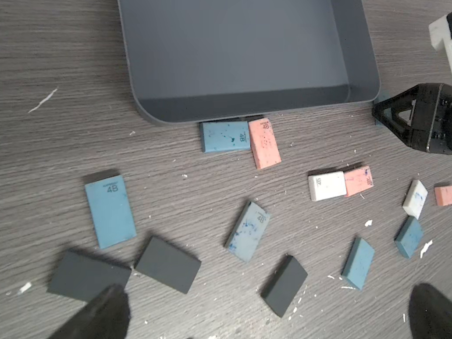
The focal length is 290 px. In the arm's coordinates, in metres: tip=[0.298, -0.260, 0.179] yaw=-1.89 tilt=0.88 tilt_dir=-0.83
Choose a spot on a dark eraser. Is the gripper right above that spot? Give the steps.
Dark eraser: pixel (166, 264)
Where the gripper would land: (158, 257)
Gap right in the image ≈ 0.006 m
Gap up in the image ≈ -0.004 m
Image right, in the arm's axes = (cos(yaw), sin(yaw)) = (cos(-1.89), sin(-1.89)) = (-0.314, -0.949)
Image up, in the arm's axes = (-sin(yaw), cos(yaw)) = (0.949, -0.314)
Move = gap right · image right + gap up · image up = 0.006 · (-0.314, -0.949) + (-0.004) · (0.949, -0.314) = (-0.006, -0.004) m
Target = tip + move = (0.298, -0.260) + (-0.006, -0.004) = (0.292, -0.264) m
Distance to move = √((-0.006)² + (-0.004)²) = 0.007 m
Lined up (within 0.02 m)? 0.007 < 0.02, so yes
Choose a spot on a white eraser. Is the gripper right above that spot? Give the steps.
White eraser: pixel (327, 185)
Where the gripper would land: (158, 257)
Gap right in the image ≈ 0.171 m
Gap up in the image ≈ 0.061 m
Image right, in the arm's axes = (cos(yaw), sin(yaw)) = (cos(-1.89), sin(-1.89)) = (-0.314, -0.949)
Image up, in the arm's axes = (-sin(yaw), cos(yaw)) = (0.949, -0.314)
Move = gap right · image right + gap up · image up = 0.171 · (-0.314, -0.949) + 0.061 · (0.949, -0.314) = (0.004, -0.181) m
Target = tip + move = (0.298, -0.260) + (0.004, -0.181) = (0.302, -0.441) m
Distance to move = √(0.004² + (-0.181)²) = 0.181 m
Lined up (within 0.02 m)? 0.181 ≥ 0.02, so no
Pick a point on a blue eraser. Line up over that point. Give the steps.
Blue eraser: pixel (113, 222)
Where the gripper would land: (158, 257)
Gap right in the image ≈ -0.034 m
Gap up in the image ≈ 0.024 m
Image right, in the arm's axes = (cos(yaw), sin(yaw)) = (cos(-1.89), sin(-1.89)) = (-0.314, -0.949)
Image up, in the arm's axes = (-sin(yaw), cos(yaw)) = (0.949, -0.314)
Move = gap right · image right + gap up · image up = -0.034 · (-0.314, -0.949) + 0.024 · (0.949, -0.314) = (0.033, 0.025) m
Target = tip + move = (0.298, -0.260) + (0.033, 0.025) = (0.331, -0.235) m
Distance to move = √(0.033² + 0.025²) = 0.041 m
Already lined up (within 0.02 m)? 0.041 ≥ 0.02, so no
